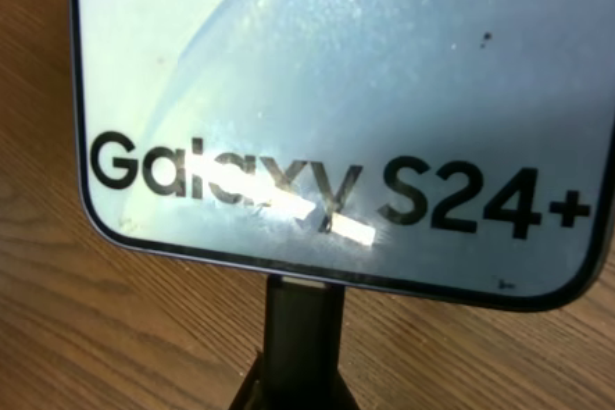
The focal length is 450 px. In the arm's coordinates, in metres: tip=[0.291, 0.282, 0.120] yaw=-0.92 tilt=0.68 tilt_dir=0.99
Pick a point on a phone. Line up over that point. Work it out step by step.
Phone: at (356, 121)
Going straight down, the gripper lands at: (376, 338)
Gap right in the image ≈ 0.018 m, after correcting for the viewing angle (in raw pixels, the point is left of the landing spot)
Gap up in the image ≈ 0.038 m
Image right, in the arm's axes = (cos(yaw), sin(yaw)) = (cos(-0.92), sin(-0.92)) = (0.606, -0.796)
Image up, in the arm's axes = (-sin(yaw), cos(yaw)) = (0.796, 0.606)
Move = gap right * image right + gap up * image up = 0.018 * (0.606, -0.796) + 0.038 * (0.796, 0.606) = (0.041, 0.009) m
New position = tip + move = (0.291, 0.282) + (0.041, 0.009) = (0.332, 0.291) m
Length of the move = sqrt(0.041^2 + 0.009^2) = 0.042 m
Lined up before the move (within 0.02 m)? 0.042 >= 0.02, so no
